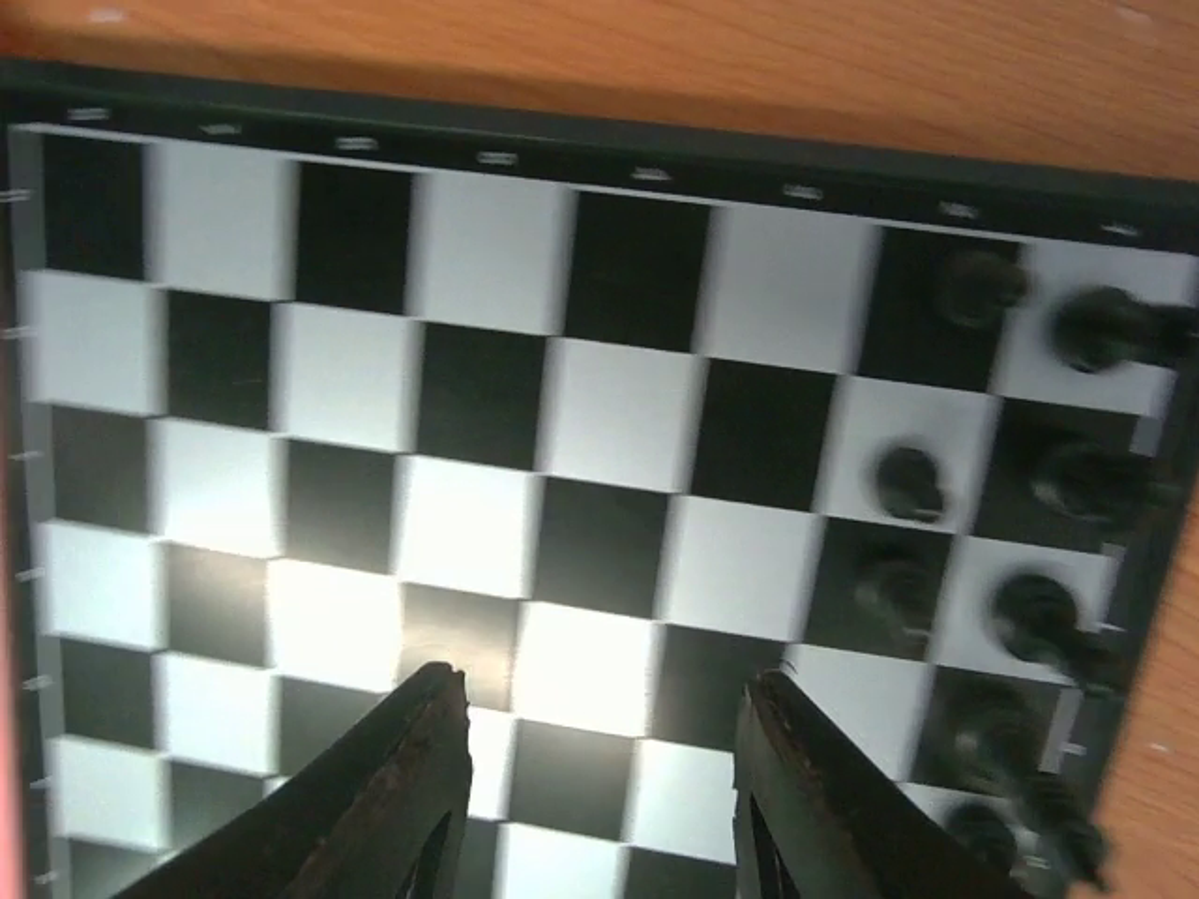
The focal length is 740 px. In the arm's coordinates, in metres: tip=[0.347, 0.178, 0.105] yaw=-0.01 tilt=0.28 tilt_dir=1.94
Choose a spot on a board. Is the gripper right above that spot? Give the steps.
Board: pixel (469, 394)
Where the gripper would land: (645, 532)
Error right in the picture ≈ -0.041 m
Error up in the picture ≈ 0.032 m
Picture right, in the arm's axes = (cos(yaw), sin(yaw)) = (cos(-0.01), sin(-0.01)) = (1.000, -0.010)
Picture up, in the arm's axes = (-sin(yaw), cos(yaw)) = (0.010, 1.000)
Move = error right * picture right + error up * picture up = -0.041 * (1.000, -0.010) + 0.032 * (0.010, 1.000) = (-0.041, 0.032) m
New position = tip + move = (0.347, 0.178) + (-0.041, 0.032) = (0.306, 0.210) m
Length of the move = sqrt((-0.041)^2 + 0.032^2) = 0.052 m
Lined up (within 0.02 m)? 0.052 >= 0.02, so no
